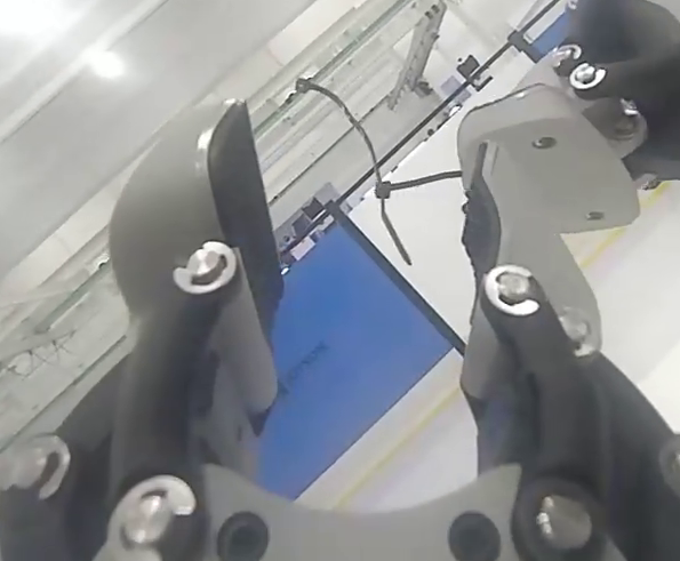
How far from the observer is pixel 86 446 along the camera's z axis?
80 mm

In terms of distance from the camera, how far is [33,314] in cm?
664.5

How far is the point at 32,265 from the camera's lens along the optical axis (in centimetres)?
630.8

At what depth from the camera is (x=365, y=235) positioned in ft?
10.22

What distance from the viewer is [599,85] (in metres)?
0.13

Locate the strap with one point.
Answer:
(382, 187)

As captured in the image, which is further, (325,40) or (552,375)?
(325,40)

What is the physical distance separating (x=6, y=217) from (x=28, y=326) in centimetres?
153.8

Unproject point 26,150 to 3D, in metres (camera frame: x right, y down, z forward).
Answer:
(-2.977, -1.212, 5.136)

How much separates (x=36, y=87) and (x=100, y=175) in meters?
1.36

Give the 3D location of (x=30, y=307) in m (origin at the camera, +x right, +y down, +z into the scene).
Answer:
(-3.560, 0.308, 6.587)

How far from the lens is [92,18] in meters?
4.29

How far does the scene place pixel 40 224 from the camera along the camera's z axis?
19.518 ft

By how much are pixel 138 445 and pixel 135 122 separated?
6.05 m

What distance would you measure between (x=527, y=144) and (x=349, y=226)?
2979mm

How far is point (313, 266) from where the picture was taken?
3.14m

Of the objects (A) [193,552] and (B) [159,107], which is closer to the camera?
(A) [193,552]

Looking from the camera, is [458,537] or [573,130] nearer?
[458,537]
